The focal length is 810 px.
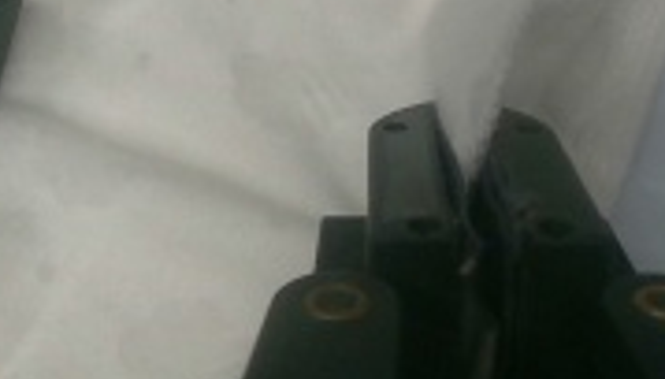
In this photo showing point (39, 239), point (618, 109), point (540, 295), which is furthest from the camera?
point (39, 239)

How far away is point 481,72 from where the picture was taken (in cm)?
10.1

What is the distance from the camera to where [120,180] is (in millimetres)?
133

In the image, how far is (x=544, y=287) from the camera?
0.074m

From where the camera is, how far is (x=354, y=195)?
117 mm

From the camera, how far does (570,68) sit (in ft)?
0.380

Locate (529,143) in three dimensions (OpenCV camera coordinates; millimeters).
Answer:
(23, -5, 92)

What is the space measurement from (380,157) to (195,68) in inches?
2.36

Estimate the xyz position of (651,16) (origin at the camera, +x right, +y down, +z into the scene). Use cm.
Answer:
(4.8, -2.6, 11.7)

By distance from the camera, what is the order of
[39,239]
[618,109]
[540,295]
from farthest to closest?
[39,239] → [618,109] → [540,295]

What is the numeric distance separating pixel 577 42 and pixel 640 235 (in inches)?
1.24

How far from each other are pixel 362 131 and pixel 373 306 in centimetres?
5.3

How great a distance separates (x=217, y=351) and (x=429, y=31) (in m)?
0.055

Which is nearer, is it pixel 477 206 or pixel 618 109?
pixel 477 206

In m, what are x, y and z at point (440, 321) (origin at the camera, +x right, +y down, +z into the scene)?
(0.010, 0.012, 0.077)

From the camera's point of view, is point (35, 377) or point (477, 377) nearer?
point (477, 377)

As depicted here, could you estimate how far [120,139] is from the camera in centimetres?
13.8

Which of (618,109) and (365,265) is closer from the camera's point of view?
(365,265)

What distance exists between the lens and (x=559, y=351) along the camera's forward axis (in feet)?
0.249

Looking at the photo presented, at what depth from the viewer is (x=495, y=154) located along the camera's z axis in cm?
9.1

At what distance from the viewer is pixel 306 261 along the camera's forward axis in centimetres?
11.6

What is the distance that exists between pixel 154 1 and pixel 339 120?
51 millimetres

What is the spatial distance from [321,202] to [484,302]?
0.042 meters
